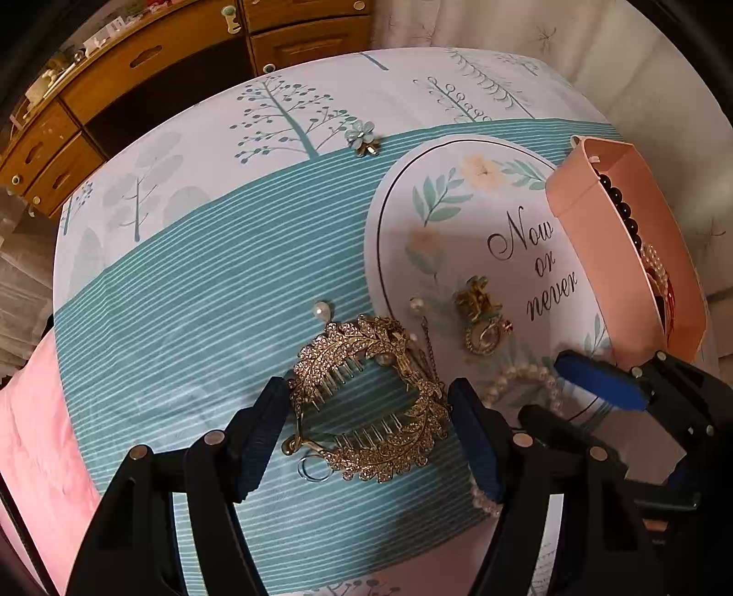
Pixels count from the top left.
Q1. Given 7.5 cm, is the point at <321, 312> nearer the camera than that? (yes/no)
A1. no

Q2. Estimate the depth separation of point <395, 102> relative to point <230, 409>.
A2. about 5.1 cm

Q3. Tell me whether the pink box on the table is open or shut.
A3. The pink box is open, with beaded jewellery visible inside it.

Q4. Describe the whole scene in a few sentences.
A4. A table covered with a teal-and-white printed cloth holds several pieces of jewellery, including an ornate gold leaf-patterned hair accessory between two dark gripper fingers. A pink box with beaded items sits to the right, near printed words on the cloth. Wooden drawers, a pale curtain and some pink fabric are visible around the table.

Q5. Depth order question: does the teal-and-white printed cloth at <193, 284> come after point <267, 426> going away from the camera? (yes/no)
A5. yes

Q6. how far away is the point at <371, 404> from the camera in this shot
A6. about 12.3 cm

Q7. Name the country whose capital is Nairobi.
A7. Kenya

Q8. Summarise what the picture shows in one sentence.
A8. Dark gripper fingers are positioned around an ornate gold hair accessory on a patterned tablecloth scattered with other jewellery.

